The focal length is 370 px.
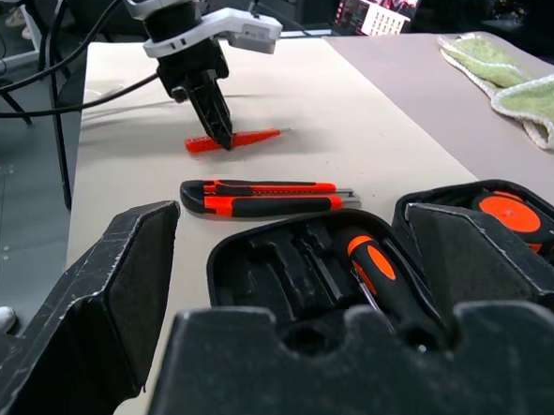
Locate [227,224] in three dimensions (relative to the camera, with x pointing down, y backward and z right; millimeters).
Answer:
(13, -301, -40)

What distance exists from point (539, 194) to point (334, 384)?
40.5 cm

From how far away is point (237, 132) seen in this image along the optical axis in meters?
0.383

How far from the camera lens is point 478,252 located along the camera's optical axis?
0.236 ft

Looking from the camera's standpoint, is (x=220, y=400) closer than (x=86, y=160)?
Yes

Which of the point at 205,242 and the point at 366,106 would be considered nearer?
the point at 205,242

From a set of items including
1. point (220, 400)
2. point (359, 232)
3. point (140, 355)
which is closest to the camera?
point (220, 400)

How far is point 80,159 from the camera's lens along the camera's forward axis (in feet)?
1.137

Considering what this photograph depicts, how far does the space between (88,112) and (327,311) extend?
34.0 cm

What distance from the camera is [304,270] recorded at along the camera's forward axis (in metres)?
0.249

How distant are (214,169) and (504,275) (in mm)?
306

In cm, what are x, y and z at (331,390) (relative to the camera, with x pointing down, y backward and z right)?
(2.0, -4.0, 0.6)

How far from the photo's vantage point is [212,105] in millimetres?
333

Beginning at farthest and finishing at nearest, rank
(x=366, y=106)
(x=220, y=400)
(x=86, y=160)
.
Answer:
1. (x=366, y=106)
2. (x=86, y=160)
3. (x=220, y=400)

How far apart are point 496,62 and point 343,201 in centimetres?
44.6

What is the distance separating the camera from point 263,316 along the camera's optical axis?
5.0 cm

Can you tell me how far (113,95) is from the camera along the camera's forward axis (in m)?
0.421

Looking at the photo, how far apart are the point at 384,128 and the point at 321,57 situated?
0.717 ft

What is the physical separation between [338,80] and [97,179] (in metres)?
0.352

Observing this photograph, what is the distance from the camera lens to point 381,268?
248mm

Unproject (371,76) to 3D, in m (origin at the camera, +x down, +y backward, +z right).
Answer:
(-0.192, -0.545, 0.139)

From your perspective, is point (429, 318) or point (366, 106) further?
point (366, 106)

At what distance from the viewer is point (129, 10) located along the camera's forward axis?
11.21 inches
